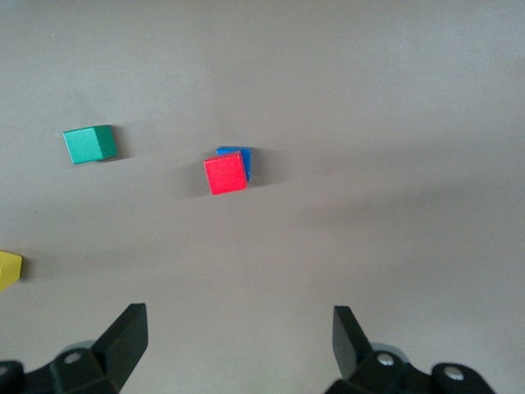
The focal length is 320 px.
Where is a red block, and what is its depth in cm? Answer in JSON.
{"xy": [225, 168], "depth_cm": 43.0}
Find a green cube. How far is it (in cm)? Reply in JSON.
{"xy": [90, 144], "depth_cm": 46.8}
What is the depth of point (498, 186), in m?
0.54
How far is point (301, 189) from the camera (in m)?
0.54
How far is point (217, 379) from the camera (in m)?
0.63
